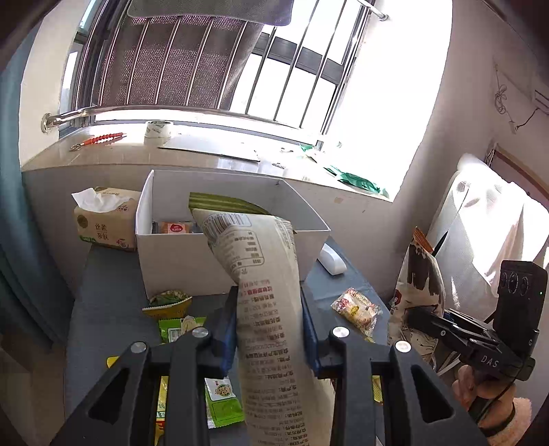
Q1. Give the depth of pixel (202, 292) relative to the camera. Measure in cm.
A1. 30.0 centimeters

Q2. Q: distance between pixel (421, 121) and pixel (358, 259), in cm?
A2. 62.1 centimeters

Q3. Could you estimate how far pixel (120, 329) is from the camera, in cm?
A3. 21.0 centimeters

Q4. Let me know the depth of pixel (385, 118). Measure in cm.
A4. 67.6 centimeters

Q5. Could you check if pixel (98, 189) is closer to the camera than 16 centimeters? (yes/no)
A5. no

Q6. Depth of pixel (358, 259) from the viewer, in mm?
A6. 832 millimeters

